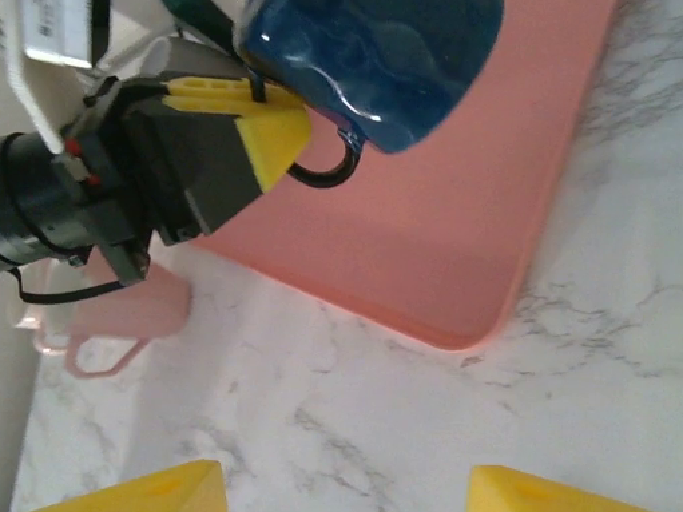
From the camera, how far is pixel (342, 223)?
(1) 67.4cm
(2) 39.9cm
(2)
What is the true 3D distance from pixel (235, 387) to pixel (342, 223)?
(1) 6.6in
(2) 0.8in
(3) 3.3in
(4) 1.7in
(1)
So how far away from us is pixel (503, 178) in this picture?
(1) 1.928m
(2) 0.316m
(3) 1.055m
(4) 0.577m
(2)
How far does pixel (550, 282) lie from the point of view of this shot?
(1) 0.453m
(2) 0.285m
(2)
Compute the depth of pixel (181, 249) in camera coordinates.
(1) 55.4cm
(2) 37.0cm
(1)
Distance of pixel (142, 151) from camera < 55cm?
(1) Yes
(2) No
(1)
